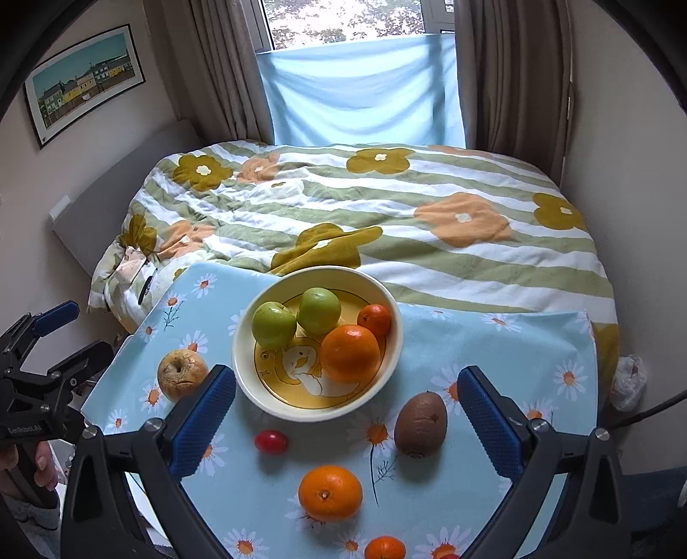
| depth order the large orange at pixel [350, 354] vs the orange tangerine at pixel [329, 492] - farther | large orange |
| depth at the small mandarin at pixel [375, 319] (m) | 0.28 |
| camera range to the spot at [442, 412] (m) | 0.22 |
